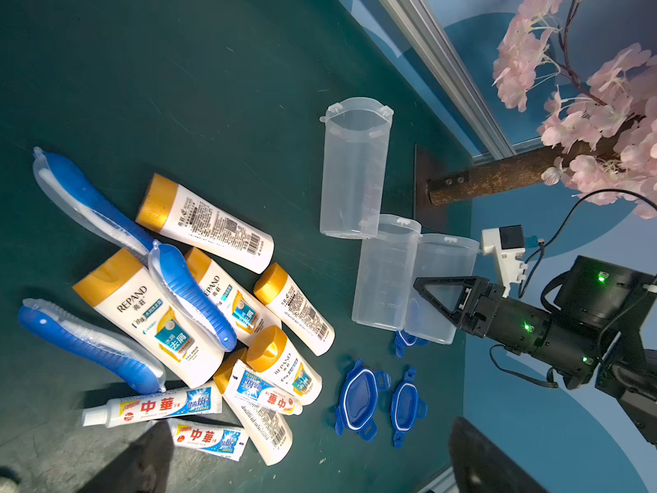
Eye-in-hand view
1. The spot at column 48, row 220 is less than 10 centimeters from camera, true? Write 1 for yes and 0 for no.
0
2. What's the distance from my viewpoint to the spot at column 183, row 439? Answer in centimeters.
22
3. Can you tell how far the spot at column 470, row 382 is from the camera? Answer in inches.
27
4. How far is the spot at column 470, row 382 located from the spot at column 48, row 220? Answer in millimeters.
820
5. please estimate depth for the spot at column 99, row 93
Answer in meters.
0.20
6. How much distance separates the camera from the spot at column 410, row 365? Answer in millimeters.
507
